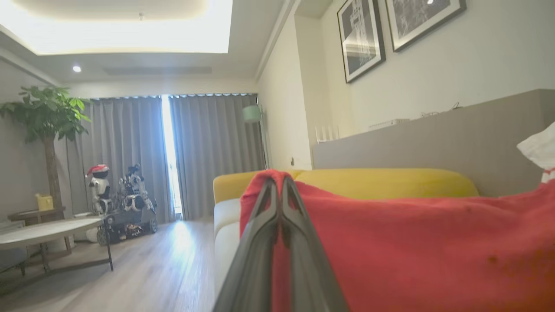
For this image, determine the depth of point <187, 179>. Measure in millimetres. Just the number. 3571
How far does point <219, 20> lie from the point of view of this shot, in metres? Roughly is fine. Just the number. 2.43
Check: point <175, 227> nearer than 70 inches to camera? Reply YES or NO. NO.
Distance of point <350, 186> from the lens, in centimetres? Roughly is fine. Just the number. 97
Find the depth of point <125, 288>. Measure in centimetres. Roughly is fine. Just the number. 145
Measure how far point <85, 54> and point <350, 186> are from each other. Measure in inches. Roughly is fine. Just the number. 144
